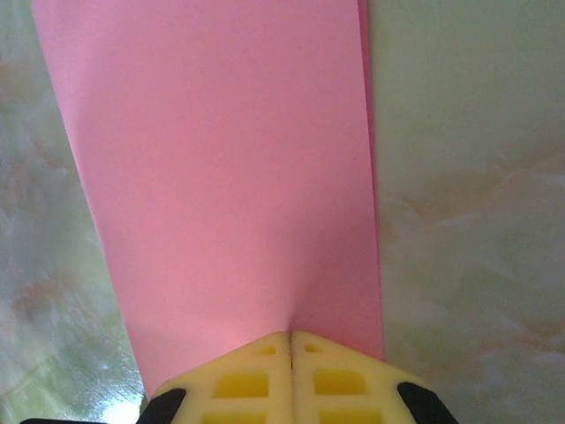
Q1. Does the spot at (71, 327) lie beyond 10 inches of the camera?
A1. no

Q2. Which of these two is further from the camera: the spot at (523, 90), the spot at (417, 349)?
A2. the spot at (417, 349)

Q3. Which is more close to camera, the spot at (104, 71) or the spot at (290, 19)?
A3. the spot at (290, 19)

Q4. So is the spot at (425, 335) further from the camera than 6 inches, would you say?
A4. no

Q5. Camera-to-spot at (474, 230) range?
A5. about 2.5 inches

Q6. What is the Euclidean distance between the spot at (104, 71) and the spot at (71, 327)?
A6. about 5.1 inches

